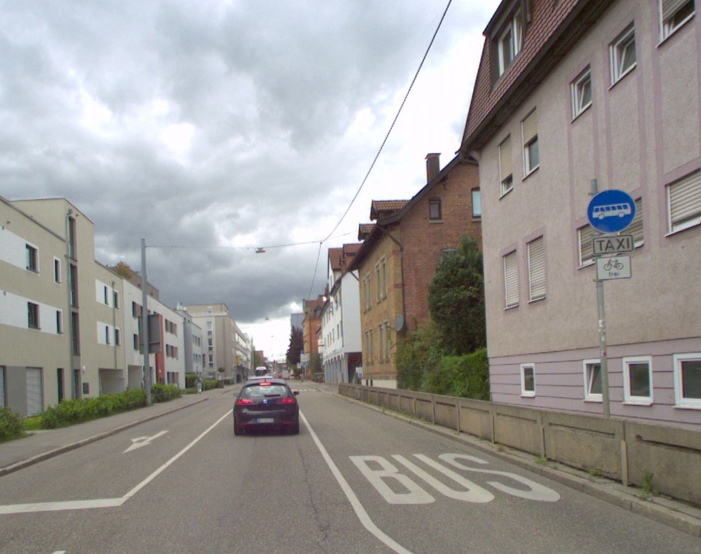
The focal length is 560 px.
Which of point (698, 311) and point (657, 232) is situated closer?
point (698, 311)

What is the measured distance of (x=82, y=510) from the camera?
20.3 ft

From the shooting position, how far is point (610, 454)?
24.7 feet

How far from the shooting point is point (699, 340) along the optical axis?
28.8 feet

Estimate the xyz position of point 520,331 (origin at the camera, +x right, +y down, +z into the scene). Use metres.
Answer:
(4.04, 1.38, 14.55)

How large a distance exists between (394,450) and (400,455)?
77cm

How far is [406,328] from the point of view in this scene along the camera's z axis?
2836 centimetres

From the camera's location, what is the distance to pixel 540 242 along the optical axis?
45.2 feet

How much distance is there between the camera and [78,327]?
32665mm

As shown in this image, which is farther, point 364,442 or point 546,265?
point 546,265

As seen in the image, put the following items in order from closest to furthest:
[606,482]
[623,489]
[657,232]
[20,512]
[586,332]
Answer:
[20,512], [623,489], [606,482], [657,232], [586,332]

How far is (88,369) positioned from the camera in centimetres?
3350

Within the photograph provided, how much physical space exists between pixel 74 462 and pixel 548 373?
410 inches

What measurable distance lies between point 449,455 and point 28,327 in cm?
2318

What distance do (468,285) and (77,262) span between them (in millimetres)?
23834

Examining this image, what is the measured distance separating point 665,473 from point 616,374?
4.31m

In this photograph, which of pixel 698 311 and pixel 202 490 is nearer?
pixel 202 490

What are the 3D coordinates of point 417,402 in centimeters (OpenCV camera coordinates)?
(197, 380, 1736)

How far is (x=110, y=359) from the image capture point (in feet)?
127

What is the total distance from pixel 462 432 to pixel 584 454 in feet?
16.4

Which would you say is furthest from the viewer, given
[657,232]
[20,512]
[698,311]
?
[657,232]

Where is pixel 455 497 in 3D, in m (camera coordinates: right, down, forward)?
(1.27, 2.69, 6.91)

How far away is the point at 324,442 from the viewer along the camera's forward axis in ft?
40.5
